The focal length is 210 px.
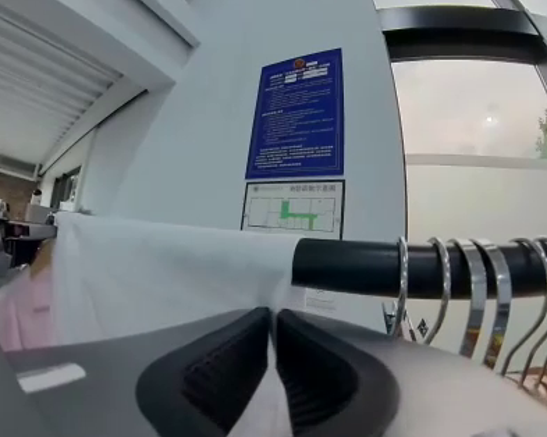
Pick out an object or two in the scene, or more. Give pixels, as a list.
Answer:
- rail (347, 266)

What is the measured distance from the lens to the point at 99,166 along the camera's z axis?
1.338m

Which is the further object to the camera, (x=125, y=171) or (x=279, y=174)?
(x=125, y=171)

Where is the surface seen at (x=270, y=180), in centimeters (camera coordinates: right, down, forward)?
(-0.9, -11.1, 60.5)

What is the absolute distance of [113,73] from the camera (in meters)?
1.181

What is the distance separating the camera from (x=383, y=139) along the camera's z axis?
47.5 centimetres

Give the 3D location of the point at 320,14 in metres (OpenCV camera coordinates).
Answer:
(0.182, -0.803, 0.611)

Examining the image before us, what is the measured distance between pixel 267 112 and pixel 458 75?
37.92 inches

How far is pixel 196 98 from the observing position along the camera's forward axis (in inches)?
33.65

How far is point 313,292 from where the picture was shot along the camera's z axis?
50.3 cm

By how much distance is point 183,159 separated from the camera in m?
0.819

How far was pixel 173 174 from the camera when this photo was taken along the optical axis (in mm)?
835

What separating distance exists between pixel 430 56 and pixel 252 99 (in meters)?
0.939

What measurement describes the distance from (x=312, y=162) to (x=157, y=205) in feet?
2.256

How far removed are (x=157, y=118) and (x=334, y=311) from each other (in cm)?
120.4

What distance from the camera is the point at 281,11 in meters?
0.710

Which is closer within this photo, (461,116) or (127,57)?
(461,116)
